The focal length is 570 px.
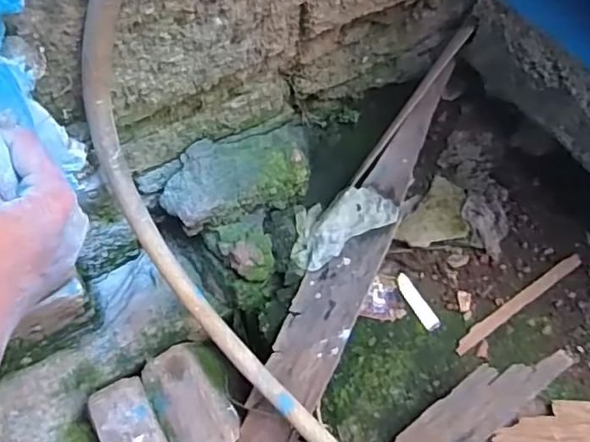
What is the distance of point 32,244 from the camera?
29.1 cm

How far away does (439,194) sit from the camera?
60.7 cm

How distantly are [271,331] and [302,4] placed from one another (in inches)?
12.21

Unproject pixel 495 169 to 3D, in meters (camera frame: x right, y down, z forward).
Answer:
(0.210, -0.055, 0.627)

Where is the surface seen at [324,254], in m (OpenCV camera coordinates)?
(0.028, 0.033, 0.575)

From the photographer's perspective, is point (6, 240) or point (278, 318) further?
point (278, 318)

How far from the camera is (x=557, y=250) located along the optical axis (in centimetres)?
59.7

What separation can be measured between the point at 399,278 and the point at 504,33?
0.807ft

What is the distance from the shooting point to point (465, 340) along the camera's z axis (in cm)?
55.7

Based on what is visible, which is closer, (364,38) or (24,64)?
(24,64)

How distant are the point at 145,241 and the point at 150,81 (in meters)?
0.140

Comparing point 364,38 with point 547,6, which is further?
point 364,38

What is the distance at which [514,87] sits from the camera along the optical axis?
1.822 feet

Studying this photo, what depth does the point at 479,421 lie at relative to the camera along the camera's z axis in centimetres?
50.3

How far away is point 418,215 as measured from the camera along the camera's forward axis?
1.942ft

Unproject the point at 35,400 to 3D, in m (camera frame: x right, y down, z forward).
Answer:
(-0.263, 0.183, 0.554)

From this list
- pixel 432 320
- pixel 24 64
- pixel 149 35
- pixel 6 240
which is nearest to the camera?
pixel 6 240

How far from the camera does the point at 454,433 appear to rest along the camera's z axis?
501 millimetres

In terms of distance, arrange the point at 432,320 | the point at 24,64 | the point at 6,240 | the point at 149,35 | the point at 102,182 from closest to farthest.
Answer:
1. the point at 6,240
2. the point at 24,64
3. the point at 149,35
4. the point at 102,182
5. the point at 432,320

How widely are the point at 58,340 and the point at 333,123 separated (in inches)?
14.52

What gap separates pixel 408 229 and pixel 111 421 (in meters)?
0.342

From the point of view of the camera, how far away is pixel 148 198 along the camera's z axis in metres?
0.558

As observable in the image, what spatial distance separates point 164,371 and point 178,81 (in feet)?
0.924
